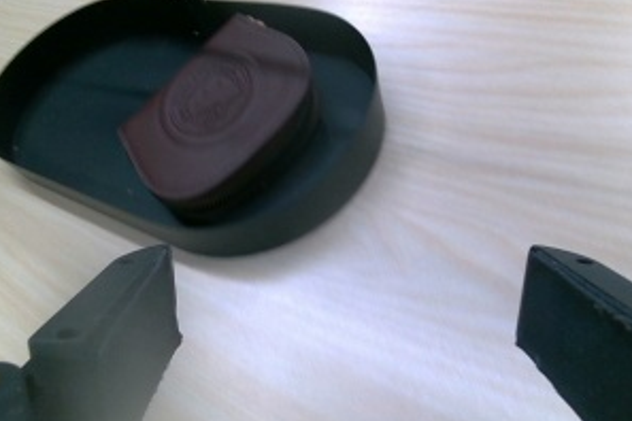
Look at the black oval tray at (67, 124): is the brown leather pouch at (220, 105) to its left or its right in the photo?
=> right
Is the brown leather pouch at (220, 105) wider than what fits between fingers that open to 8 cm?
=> yes
